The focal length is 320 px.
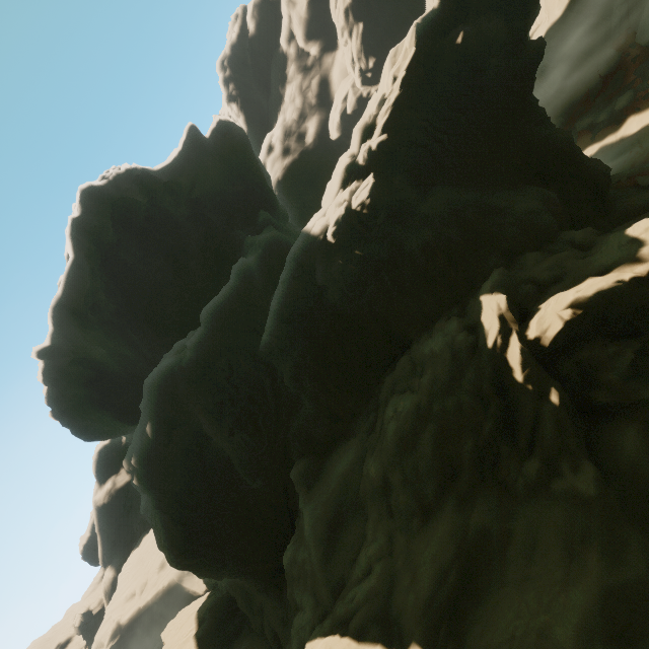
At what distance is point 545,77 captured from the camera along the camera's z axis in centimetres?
3038

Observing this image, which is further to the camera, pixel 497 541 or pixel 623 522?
pixel 497 541

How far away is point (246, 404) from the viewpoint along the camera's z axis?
23.1m

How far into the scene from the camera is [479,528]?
1234cm

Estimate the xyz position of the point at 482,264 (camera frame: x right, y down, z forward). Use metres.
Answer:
(8.37, -3.20, 17.22)

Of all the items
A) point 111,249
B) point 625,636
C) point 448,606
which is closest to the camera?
point 625,636

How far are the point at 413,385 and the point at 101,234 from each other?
128ft

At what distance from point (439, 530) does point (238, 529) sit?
58.7ft

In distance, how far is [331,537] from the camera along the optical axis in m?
17.7

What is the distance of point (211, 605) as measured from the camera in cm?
3459

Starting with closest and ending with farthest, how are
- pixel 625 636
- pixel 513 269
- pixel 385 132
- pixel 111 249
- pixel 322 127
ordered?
pixel 625 636 < pixel 513 269 < pixel 385 132 < pixel 111 249 < pixel 322 127

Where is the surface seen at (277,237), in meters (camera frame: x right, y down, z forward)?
(-5.12, -9.41, 35.22)

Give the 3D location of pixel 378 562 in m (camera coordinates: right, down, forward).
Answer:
(2.41, 10.57, 14.43)

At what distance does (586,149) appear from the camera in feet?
102

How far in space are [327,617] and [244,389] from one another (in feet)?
44.6

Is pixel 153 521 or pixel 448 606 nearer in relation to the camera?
pixel 448 606

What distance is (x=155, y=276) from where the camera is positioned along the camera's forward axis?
3859 cm

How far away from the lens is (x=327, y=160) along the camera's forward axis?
7694 cm

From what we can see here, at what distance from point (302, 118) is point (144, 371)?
69.2 meters

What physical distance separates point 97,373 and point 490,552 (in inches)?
1823

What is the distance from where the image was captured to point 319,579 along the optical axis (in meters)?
16.6

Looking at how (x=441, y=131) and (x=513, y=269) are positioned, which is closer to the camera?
(x=513, y=269)

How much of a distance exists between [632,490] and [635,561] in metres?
2.00
